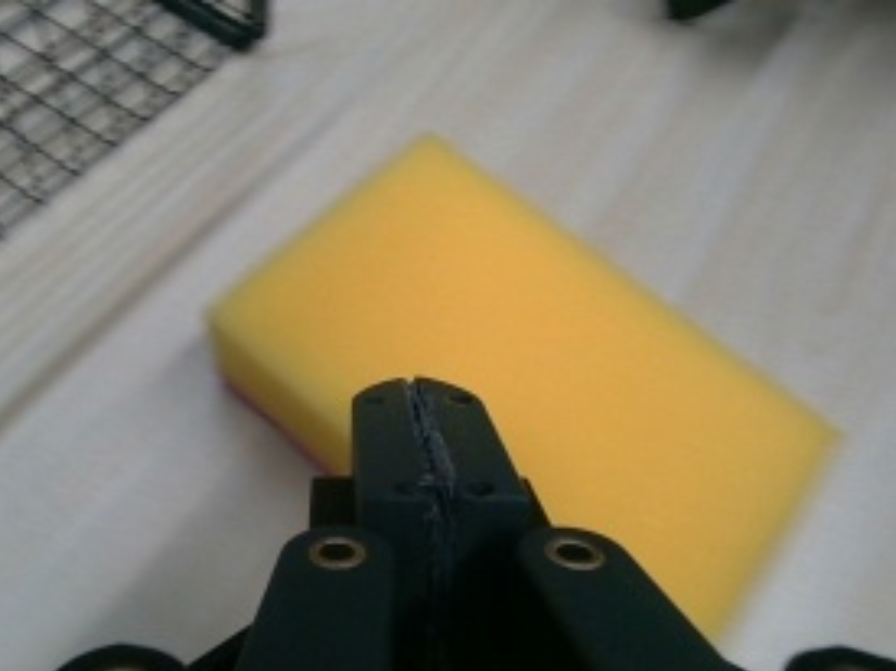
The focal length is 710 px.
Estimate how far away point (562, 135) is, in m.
0.209
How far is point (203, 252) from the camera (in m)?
0.177
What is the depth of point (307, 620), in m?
0.061
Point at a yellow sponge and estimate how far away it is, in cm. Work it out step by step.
Position in the image: (431, 285)
Opposite edges: (294, 238), (755, 573)
Apparent size = sqrt((755 - 294)^2 + (573 - 238)^2) = 570 px
True size: about 10.7 cm
Depth = focal length * true size / apparent size = 710 * 10.7 / 570 = 13.3 cm
